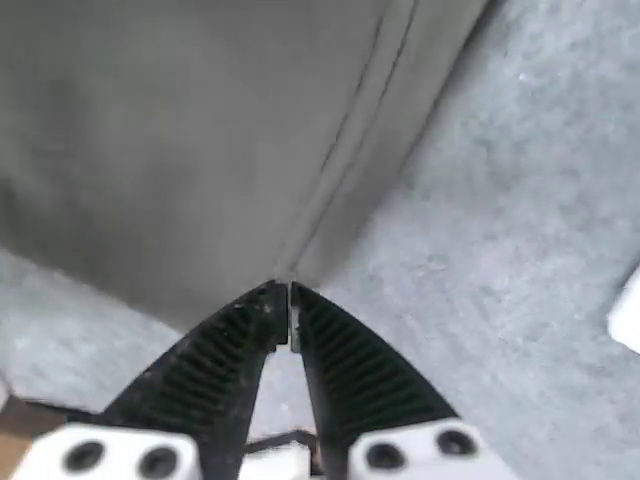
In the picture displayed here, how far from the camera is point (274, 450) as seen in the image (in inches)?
9.67

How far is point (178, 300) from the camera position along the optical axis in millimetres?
195

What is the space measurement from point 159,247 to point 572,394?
0.658 feet

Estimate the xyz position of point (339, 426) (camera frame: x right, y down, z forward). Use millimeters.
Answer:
(5, 35, 84)

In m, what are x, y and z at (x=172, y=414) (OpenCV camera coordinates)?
(-0.026, 0.033, 0.084)

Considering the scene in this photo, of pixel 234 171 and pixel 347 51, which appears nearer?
pixel 347 51

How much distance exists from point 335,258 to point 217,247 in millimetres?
46

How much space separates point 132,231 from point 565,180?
0.514 feet

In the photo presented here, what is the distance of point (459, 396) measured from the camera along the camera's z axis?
0.222m

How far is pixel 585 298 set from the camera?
0.598 feet

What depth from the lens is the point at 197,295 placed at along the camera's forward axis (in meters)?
0.193

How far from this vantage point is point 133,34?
134mm

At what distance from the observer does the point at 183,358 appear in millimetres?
98

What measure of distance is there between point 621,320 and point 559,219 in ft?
0.152

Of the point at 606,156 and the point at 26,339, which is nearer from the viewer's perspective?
the point at 606,156

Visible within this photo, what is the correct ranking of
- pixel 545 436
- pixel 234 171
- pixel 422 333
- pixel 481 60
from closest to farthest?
pixel 481 60, pixel 234 171, pixel 422 333, pixel 545 436

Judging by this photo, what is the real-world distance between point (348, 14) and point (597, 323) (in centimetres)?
15.9

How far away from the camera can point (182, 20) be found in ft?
0.429

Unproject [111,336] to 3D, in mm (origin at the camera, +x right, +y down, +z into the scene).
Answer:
(-93, 47, 210)

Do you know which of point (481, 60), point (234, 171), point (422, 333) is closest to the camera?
point (481, 60)

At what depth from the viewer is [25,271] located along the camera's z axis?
7.48 inches

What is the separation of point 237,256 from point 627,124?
0.460ft
